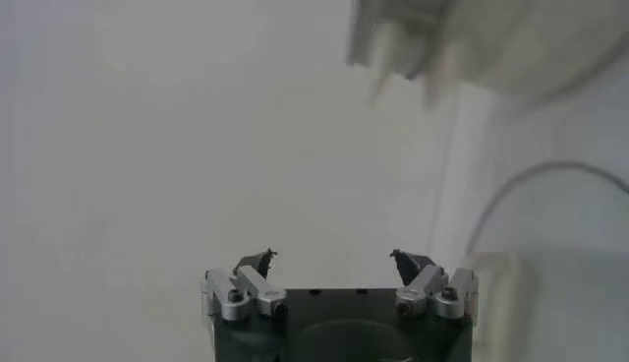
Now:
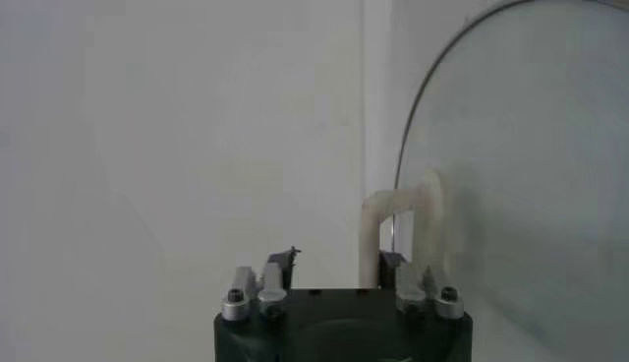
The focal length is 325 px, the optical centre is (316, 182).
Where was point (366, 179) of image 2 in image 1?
[433, 236]
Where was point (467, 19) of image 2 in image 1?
[545, 157]
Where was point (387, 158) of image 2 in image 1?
[461, 225]
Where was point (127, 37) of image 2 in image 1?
[279, 97]
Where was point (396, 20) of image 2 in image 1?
[488, 130]
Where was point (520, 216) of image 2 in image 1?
[564, 282]
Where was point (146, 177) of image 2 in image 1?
[268, 199]
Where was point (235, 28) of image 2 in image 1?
[356, 102]
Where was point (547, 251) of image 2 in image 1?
[578, 303]
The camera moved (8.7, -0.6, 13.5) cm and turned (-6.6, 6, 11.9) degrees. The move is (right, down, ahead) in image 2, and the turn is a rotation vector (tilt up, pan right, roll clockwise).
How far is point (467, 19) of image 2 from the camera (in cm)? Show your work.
Match in image 1: (545, 157)
Lens distortion: small
Without the rotation = (545, 157) rotated by (6.6, -6, -11.9) degrees = (489, 80)
Parallax in y = 80 - 19 = 61 px
Pixels from centre = 80 - 182 = -102 px
Depth = (focal length * move down - pixels from centre * move ahead) / parallax = (325 * (-0.6) - (-102) * 13.5) / 61 = (-195 - (-1377)) / 61 = 1182 / 61 = 19.4 cm
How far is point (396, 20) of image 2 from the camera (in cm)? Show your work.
Match in image 1: (488, 130)
Lens distortion: small
Without the rotation = (488, 130) rotated by (6.6, -6, -11.9) degrees = (434, 64)
Parallax in y = 64 - 20 = 44 px
Pixels from centre = 64 - 182 = -118 px
Depth = (focal length * move down - pixels from centre * move ahead) / parallax = (325 * (-0.6) - (-118) * 13.5) / 44 = (-195 - (-1593)) / 44 = 1398 / 44 = 31.8 cm
